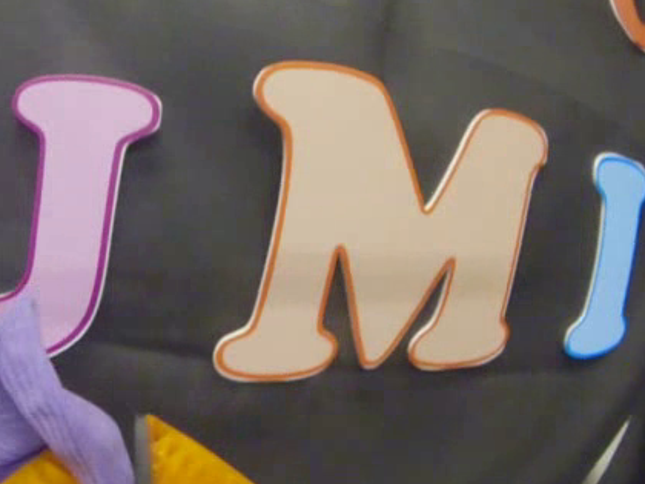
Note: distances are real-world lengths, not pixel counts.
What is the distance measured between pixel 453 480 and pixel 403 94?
47.5 centimetres

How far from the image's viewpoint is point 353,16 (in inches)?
16.93

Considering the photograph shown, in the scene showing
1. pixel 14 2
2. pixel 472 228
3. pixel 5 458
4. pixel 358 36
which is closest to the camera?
pixel 5 458

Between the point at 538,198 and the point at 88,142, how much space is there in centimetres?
47.0

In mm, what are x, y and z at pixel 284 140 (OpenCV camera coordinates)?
(-27, -91, 385)

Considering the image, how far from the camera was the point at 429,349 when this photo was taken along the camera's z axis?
0.478 metres

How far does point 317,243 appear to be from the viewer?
16.14 inches

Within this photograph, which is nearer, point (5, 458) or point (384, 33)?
point (5, 458)

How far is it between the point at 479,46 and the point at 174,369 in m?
0.488

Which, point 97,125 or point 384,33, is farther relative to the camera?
point 384,33

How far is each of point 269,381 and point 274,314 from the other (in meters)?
0.070

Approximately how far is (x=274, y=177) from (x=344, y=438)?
0.941 ft

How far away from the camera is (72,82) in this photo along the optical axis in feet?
1.085

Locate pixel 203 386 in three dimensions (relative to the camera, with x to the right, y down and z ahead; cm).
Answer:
(-9.3, 14.0, 39.2)

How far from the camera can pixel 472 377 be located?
50.9cm

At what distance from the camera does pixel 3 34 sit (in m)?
0.311

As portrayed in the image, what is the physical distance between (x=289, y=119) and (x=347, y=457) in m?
0.360

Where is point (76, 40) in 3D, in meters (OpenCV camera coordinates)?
(-0.189, -0.192, 0.333)

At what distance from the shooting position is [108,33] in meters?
0.343

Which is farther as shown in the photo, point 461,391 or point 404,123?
point 461,391

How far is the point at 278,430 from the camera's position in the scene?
1.383 feet

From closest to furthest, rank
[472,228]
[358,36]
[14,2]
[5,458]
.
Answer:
[5,458]
[14,2]
[358,36]
[472,228]

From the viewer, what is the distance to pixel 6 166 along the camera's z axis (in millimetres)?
324
